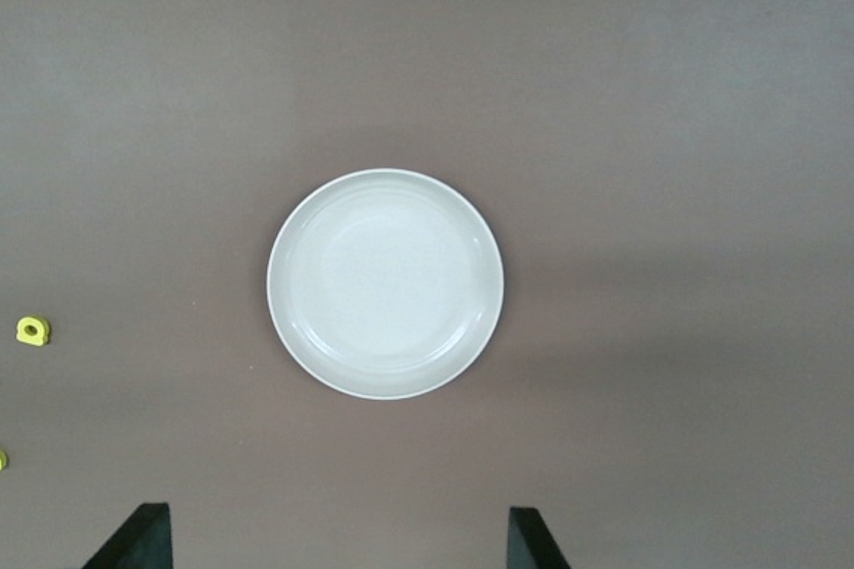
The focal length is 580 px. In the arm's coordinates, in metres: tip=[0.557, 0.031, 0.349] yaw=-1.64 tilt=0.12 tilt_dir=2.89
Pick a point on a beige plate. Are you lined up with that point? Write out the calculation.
Beige plate: at (386, 284)
Where the gripper would land: (374, 287)
Offset right in the picture: about 0.011 m
Offset up in the picture: about 0.003 m
Picture right, in the arm's axes = (cos(yaw), sin(yaw)) = (cos(-1.64), sin(-1.64)) = (-0.069, -0.998)
Picture up, in the arm's axes = (-sin(yaw), cos(yaw)) = (0.998, -0.069)
Move = offset right * picture right + offset up * picture up = 0.011 * (-0.069, -0.998) + 0.003 * (0.998, -0.069) = (0.002, -0.011) m
Goal = tip + move = (0.557, 0.031) + (0.002, -0.011) = (0.559, 0.020) m
Length of the move = sqrt(0.002^2 + (-0.011)^2) = 0.011 m
Lined up (within 0.02 m)? 0.011 < 0.02, so yes
